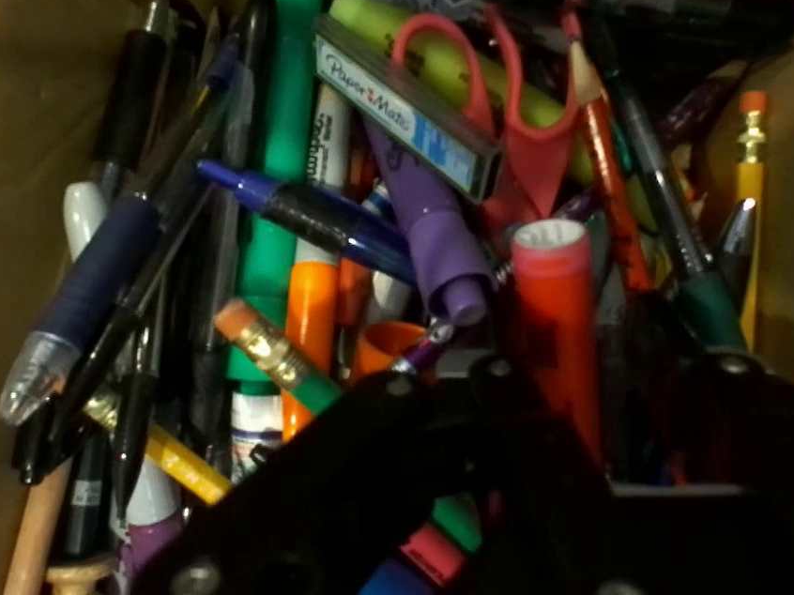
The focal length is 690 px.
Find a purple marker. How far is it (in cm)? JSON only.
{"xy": [451, 267], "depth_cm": 16.9}
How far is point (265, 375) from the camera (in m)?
0.18
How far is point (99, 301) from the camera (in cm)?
15.1
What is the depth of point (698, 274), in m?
0.17
